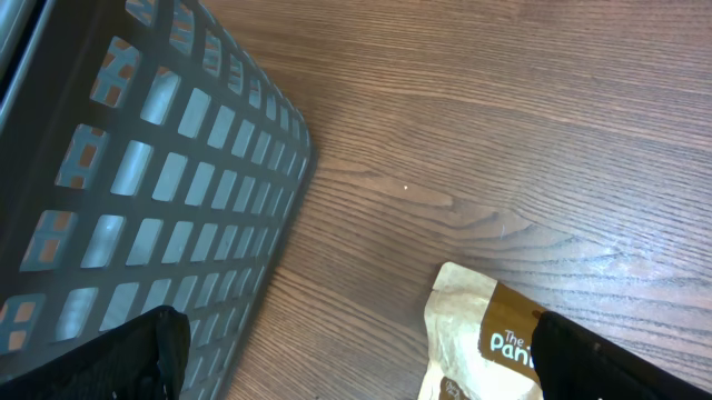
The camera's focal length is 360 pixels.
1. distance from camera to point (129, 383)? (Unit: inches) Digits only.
3.0
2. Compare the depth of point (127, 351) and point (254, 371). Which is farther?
point (254, 371)
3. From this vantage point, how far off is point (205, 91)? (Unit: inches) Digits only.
7.5
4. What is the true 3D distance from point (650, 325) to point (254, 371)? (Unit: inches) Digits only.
13.6
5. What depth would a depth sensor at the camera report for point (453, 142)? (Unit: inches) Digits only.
13.0
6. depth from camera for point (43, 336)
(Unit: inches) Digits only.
6.0
